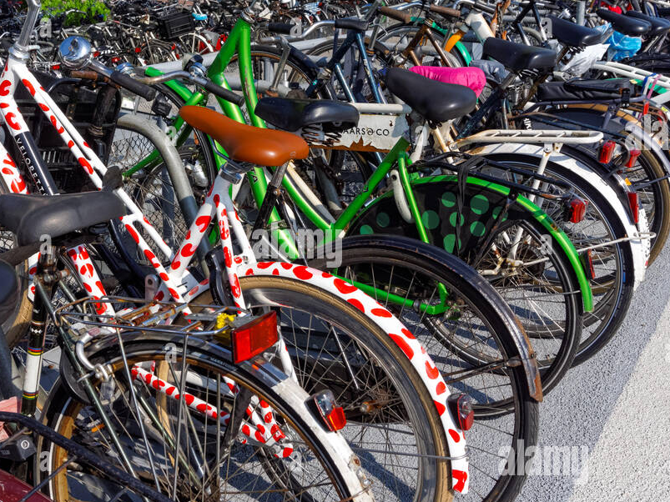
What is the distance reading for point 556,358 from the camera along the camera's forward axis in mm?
2933

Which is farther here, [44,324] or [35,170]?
[35,170]

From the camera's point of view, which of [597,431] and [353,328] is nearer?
[353,328]

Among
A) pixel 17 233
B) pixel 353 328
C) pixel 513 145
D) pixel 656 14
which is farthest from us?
pixel 656 14

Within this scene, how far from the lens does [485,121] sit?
3.79 meters

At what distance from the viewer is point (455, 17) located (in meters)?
4.78

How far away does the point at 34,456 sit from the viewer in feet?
6.23

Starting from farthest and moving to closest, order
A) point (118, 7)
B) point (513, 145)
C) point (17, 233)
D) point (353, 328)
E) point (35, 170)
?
1. point (118, 7)
2. point (513, 145)
3. point (35, 170)
4. point (353, 328)
5. point (17, 233)

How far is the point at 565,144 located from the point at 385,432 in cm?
166

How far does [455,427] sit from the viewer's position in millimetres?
1942

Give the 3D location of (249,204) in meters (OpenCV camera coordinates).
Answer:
(-0.44, -0.24, 3.83)

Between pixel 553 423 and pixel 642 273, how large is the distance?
0.70m

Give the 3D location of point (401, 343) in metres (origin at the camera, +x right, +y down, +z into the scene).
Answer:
(0.17, 0.24, 1.95)

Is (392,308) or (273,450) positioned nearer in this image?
(273,450)

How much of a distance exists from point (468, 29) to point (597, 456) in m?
3.28

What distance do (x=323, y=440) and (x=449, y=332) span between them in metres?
1.57

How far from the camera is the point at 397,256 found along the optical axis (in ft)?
8.00

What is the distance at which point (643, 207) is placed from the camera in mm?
4595

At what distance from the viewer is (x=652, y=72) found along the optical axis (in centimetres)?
442

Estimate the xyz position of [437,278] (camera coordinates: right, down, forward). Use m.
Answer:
(0.33, 0.09, 2.41)

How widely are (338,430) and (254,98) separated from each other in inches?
81.1

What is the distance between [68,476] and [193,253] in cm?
89

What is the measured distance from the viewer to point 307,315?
2.29 meters
